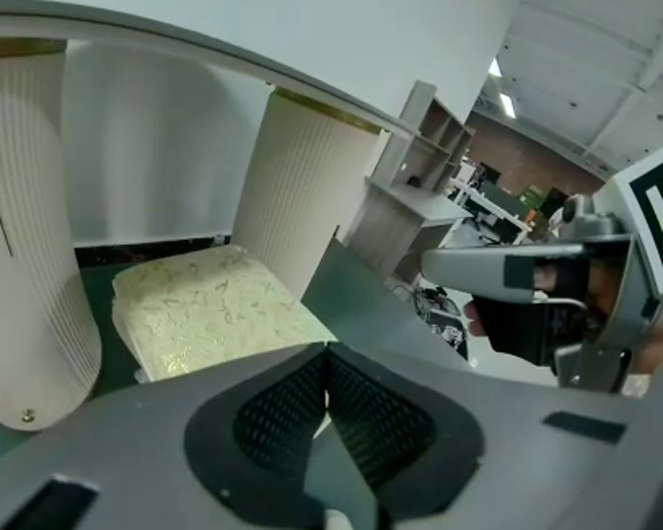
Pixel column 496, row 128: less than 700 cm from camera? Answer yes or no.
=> yes
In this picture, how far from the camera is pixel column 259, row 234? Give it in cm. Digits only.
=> 59.0
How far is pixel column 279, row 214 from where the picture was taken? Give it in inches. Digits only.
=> 21.6
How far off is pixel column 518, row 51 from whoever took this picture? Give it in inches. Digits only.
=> 78.6
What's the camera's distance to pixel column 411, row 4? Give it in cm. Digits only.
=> 66.9
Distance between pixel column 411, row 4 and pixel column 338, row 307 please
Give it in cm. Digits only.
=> 139.4
